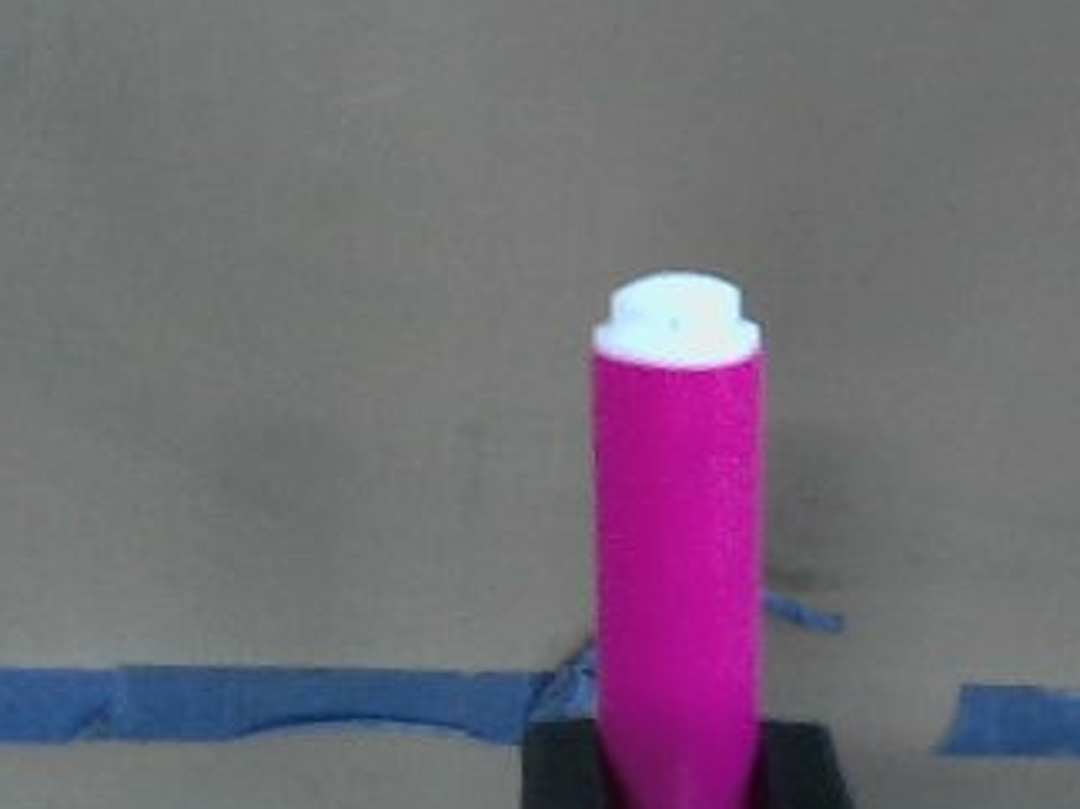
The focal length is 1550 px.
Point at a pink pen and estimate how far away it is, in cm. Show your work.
Pixel: (677, 356)
Edges: (600, 670), (757, 670)
Apparent span = 757 - 600 = 157 px
Real span ~ 1.5 cm
Distance = focal length * real span / apparent span = 1550 * 1.5 / 157 = 14.8 cm
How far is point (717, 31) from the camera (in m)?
0.209
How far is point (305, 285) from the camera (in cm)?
20.6
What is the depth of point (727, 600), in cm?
14.1
